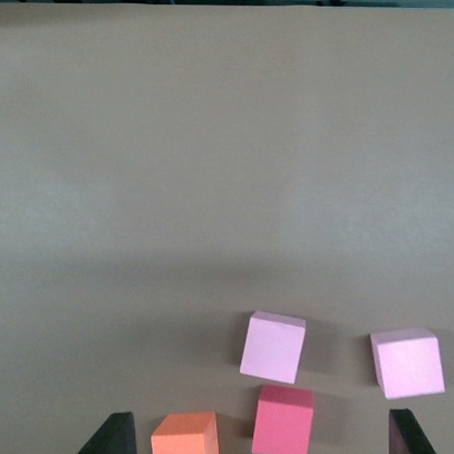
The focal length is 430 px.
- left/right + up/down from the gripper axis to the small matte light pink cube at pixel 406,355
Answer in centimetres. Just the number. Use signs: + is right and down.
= [+13.5, +7.5]
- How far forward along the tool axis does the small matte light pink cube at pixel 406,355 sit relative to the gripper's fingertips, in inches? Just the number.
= 11.1
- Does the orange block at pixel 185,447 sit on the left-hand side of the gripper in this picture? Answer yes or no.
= yes
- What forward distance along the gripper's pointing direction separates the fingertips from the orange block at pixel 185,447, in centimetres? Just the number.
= 28.8
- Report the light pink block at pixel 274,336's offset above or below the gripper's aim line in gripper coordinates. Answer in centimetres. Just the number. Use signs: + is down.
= +5.7
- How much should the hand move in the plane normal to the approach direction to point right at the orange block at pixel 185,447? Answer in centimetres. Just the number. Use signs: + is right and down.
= [-10.2, +18.1]
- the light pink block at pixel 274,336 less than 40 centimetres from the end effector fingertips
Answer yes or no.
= yes
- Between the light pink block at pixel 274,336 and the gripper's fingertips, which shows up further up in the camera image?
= the light pink block at pixel 274,336
